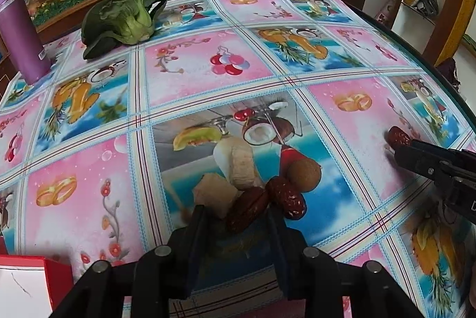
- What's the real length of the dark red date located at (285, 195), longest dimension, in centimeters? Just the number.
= 2.8
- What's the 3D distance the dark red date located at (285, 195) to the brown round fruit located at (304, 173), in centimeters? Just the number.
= 2.7
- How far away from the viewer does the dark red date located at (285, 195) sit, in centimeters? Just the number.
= 11.1
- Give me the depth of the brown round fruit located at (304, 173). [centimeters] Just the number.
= 12.9
